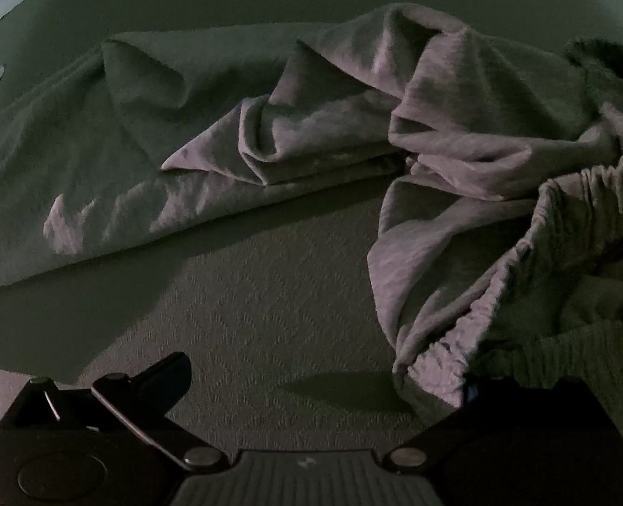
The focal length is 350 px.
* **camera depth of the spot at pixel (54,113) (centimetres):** 19.9
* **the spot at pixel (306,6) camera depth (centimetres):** 19.8
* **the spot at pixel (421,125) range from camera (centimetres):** 14.8
